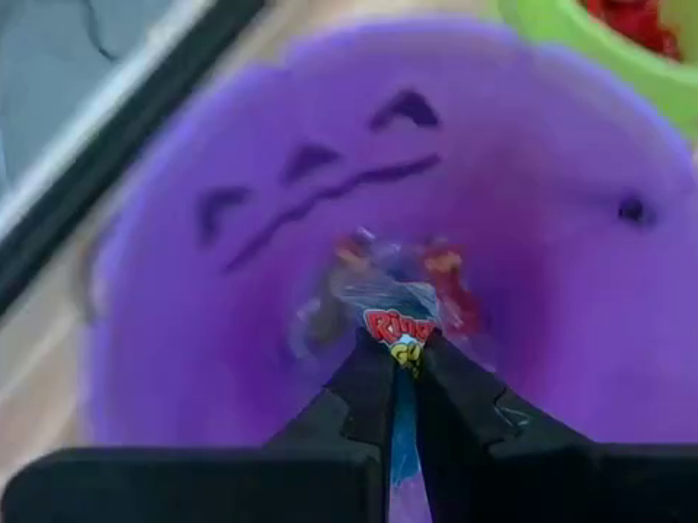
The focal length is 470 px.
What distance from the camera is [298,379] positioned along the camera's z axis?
9.30 inches

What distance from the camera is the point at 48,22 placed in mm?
1166

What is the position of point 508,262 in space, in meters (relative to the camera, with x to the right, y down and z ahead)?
(0.076, 0.000, 0.224)

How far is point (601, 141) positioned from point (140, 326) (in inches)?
5.72

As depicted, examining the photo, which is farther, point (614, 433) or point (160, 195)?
point (614, 433)

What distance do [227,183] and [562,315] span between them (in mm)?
147

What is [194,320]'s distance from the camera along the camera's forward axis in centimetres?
17.0

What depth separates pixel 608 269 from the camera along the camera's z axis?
0.164 m

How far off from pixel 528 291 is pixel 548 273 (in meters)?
0.020

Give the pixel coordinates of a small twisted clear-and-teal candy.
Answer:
[397, 333]

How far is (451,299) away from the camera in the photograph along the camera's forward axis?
0.791 ft

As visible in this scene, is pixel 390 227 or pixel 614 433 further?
pixel 390 227

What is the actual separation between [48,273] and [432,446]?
0.246 m

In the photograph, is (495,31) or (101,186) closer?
(495,31)

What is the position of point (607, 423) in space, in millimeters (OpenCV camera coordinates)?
(92, 58, 164)

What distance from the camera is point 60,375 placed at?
246 mm

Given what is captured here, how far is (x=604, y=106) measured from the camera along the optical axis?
131 millimetres

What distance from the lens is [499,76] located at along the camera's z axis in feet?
0.468
